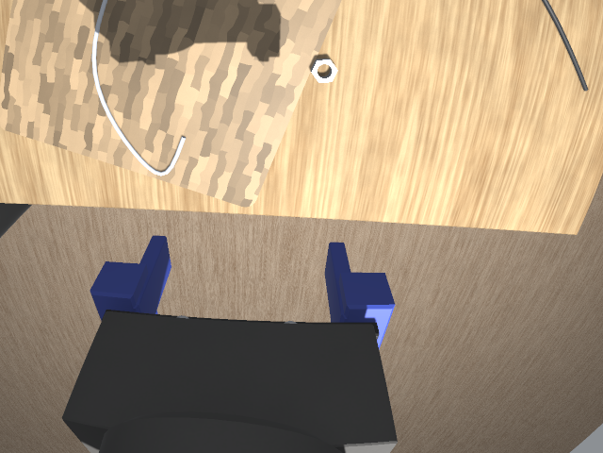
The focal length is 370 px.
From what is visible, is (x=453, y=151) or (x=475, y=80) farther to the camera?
(x=453, y=151)

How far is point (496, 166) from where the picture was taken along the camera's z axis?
0.357m

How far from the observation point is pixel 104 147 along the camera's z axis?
31.5 centimetres

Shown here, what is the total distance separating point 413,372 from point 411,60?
6.386 feet

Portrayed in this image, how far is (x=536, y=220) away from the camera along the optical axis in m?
0.399

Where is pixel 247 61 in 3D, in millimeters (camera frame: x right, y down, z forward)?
(-43, -138, 288)

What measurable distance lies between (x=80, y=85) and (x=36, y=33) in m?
0.071

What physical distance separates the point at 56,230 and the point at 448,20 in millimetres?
1516

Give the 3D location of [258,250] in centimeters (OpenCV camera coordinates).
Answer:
(-16.1, 9.1, 139.4)

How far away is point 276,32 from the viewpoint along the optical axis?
27.7cm

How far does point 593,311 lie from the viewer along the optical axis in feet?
6.072

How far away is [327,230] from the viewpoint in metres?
1.369

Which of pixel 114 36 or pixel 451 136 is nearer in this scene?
pixel 114 36

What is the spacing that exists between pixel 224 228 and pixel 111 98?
1055mm

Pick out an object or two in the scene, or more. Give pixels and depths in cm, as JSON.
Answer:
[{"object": "nut", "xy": [331, 74], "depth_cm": 29.1}]

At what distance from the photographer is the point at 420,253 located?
1.461m

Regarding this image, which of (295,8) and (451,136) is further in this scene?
(451,136)

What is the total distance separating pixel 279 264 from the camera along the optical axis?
1.437 metres
